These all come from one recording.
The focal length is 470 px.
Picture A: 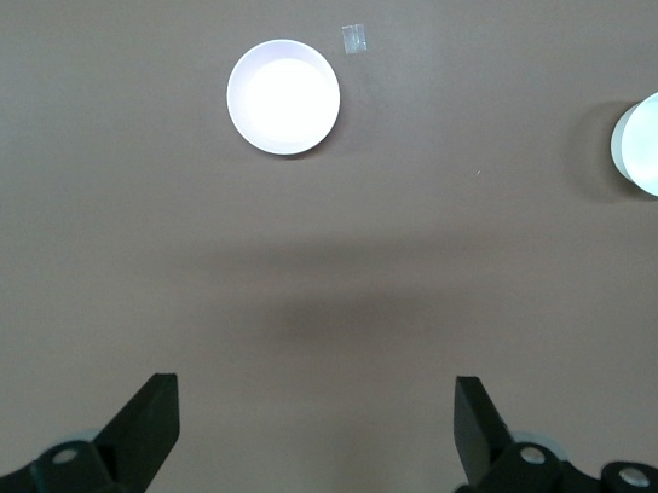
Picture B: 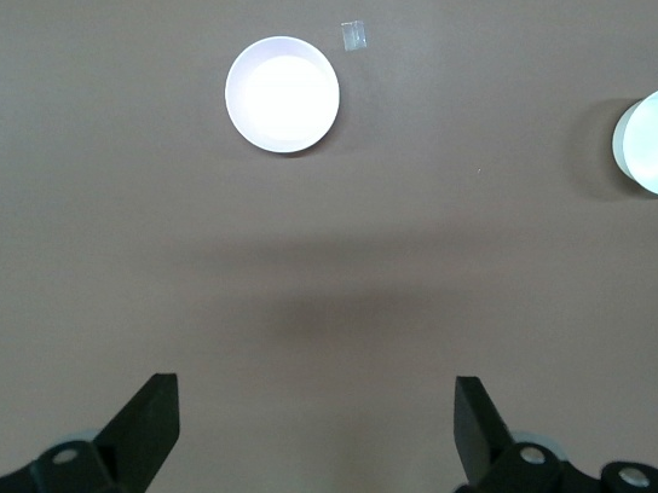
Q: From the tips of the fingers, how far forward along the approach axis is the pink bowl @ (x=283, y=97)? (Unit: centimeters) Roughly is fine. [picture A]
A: 38 centimeters
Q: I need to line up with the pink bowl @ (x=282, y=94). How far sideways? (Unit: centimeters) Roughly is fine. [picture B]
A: 6 centimeters left
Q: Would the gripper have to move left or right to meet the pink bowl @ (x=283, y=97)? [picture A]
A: left
